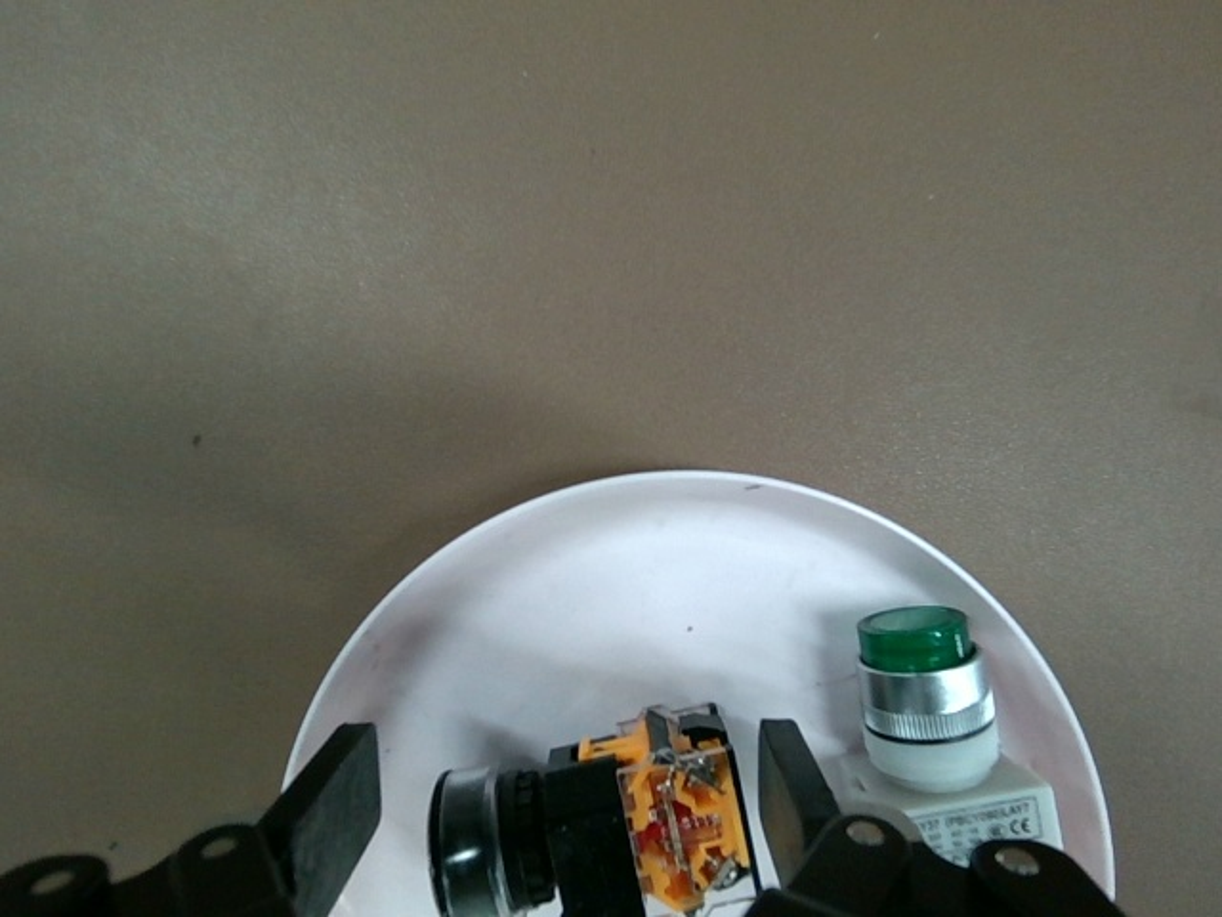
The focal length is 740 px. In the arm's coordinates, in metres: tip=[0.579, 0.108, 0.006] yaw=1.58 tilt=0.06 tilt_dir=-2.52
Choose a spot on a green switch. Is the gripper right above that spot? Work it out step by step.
Green switch: at (925, 711)
Spot straight below the gripper: (570, 746)
Error right in the image ~ 0.074 m
Error up in the image ~ 0.010 m
Image right, in the arm's axes = (cos(yaw), sin(yaw)) = (cos(1.58), sin(1.58)) = (-0.009, 1.000)
Image up, in the arm's axes = (-sin(yaw), cos(yaw)) = (-1.000, -0.009)
Move = error right * image right + error up * image up = 0.074 * (-0.009, 1.000) + 0.010 * (-1.000, -0.009) = (-0.011, 0.074) m
Goal = tip + move = (0.579, 0.108) + (-0.011, 0.074) = (0.568, 0.182) m
Distance to move = sqrt((-0.011)**2 + 0.074**2) = 0.075 m
Lined up (within 0.02 m)? 0.075 >= 0.02, so no
